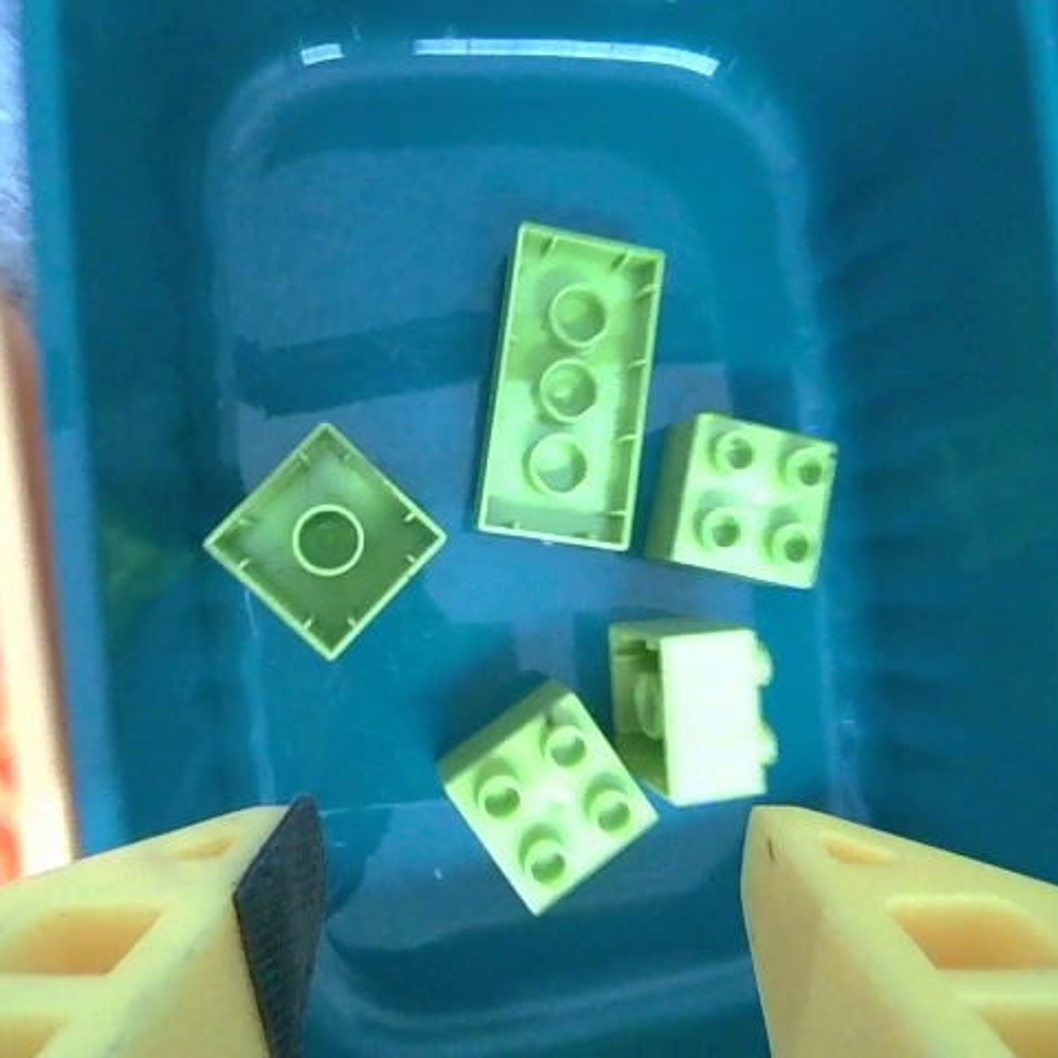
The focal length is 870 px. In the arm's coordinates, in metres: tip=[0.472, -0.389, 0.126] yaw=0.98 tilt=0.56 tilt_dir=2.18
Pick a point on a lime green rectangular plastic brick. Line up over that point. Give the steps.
Lime green rectangular plastic brick: at (585, 296)
Spot straight below the gripper: (431, 727)
Offset right in the picture ≈ 0.030 m
Offset up in the picture ≈ 0.090 m
Picture right, in the arm's axes = (cos(yaw), sin(yaw)) = (cos(0.98), sin(0.98)) = (0.557, 0.830)
Picture up, in the arm's axes = (-sin(yaw), cos(yaw)) = (-0.830, 0.557)
Move = offset right × picture right + offset up × picture up = 0.030 × (0.557, 0.830) + 0.090 × (-0.830, 0.557) = (-0.058, 0.075) m
Target = tip + move = (0.472, -0.389) + (-0.058, 0.075) = (0.414, -0.314) m
Distance to move = √((-0.058)² + 0.075²) = 0.095 m
Lined up before moving (within 0.02 m)? 0.095 ≥ 0.02, so no
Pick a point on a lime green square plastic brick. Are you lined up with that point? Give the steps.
Lime green square plastic brick: at (325, 541)
Spot straight below the gripper: (431, 727)
Offset right in the picture ≈ -0.023 m
Offset up in the picture ≈ 0.039 m
Picture right, in the arm's axes = (cos(yaw), sin(yaw)) = (cos(0.98), sin(0.98)) = (0.557, 0.830)
Picture up, in the arm's axes = (-sin(yaw), cos(yaw)) = (-0.830, 0.557)
Move = offset right × picture right + offset up × picture up = -0.023 × (0.557, 0.830) + 0.039 × (-0.830, 0.557) = (-0.045, 0.003) m
Target = tip + move = (0.472, -0.389) + (-0.045, 0.003) = (0.427, -0.386) m
Distance to move = √((-0.045)² + 0.003²) = 0.045 m
Lined up (within 0.02 m)? 0.045 ≥ 0.02, so no
